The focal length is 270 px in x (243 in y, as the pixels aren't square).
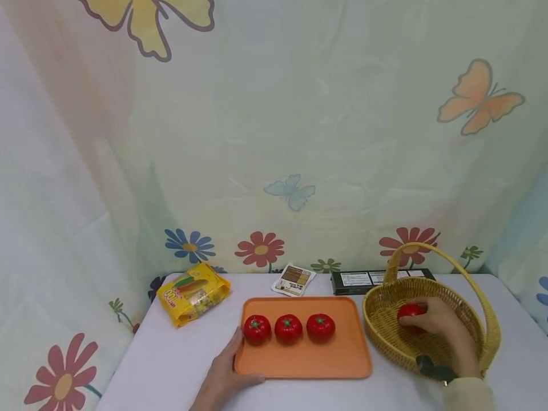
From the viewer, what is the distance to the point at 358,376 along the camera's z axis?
23.00 inches

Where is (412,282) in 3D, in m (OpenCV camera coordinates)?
(0.366, 0.226, 0.712)

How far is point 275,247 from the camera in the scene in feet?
2.705

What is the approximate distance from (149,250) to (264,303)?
0.382 m

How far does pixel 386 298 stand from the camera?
0.706 m

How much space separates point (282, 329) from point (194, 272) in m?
0.323

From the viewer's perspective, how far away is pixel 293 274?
0.835m

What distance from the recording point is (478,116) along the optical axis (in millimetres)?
539

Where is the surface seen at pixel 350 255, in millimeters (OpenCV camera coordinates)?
(226, 162, 798)

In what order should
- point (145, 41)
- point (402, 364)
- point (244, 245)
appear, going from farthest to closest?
point (244, 245)
point (402, 364)
point (145, 41)

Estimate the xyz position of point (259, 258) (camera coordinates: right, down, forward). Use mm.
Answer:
(-44, 183, 842)

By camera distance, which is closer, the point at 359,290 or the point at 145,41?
the point at 145,41

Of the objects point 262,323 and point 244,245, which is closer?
point 262,323

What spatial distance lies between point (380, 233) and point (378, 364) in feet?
1.127

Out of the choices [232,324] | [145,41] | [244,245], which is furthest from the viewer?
[244,245]

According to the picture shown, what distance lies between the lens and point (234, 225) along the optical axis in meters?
0.749

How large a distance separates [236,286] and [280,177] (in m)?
0.412

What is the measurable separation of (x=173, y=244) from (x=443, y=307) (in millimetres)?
703

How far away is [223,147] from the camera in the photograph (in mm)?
600

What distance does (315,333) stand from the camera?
0.626m

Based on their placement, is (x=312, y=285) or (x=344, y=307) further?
(x=312, y=285)

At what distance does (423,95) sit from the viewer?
20.77 inches

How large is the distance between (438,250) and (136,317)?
79.0 cm
